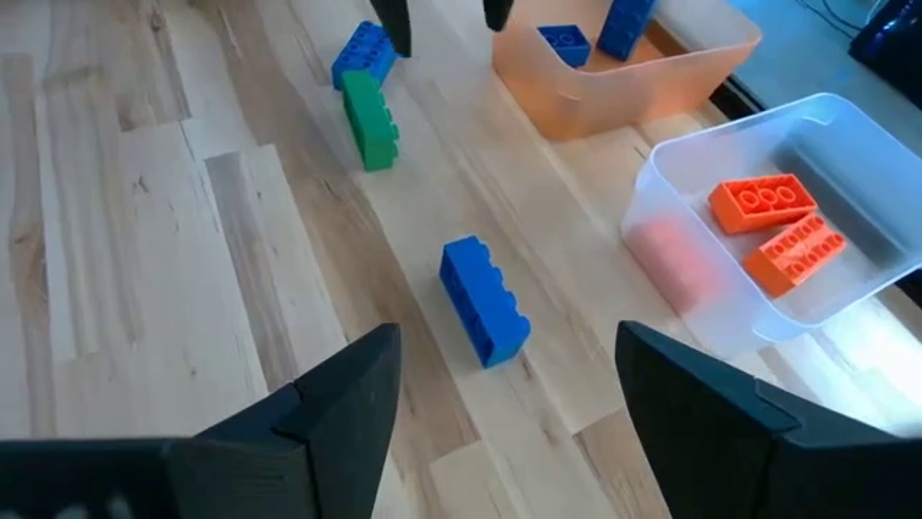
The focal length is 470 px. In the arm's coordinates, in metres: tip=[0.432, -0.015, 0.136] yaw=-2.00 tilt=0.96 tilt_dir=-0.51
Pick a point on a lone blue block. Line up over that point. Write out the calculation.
Lone blue block: at (483, 302)
Where the gripper would land: (459, 461)
Gap right in the picture ≈ 0.008 m
Gap up in the picture ≈ 0.071 m
Picture right, in the arm's axes = (cos(yaw), sin(yaw)) = (cos(-2.00), sin(-2.00)) = (-0.416, -0.909)
Picture up, in the arm's axes = (-sin(yaw), cos(yaw)) = (0.909, -0.416)
Move = gap right × picture right + gap up × picture up = 0.008 × (-0.416, -0.909) + 0.071 × (0.909, -0.416) = (0.061, -0.037) m
Goal = tip + move = (0.432, -0.015) + (0.061, -0.037) = (0.493, -0.052) m
Length of the move = √(0.061² + (-0.037)²) = 0.071 m
Lined up already (within 0.02 m)? 0.071 ≥ 0.02, so no
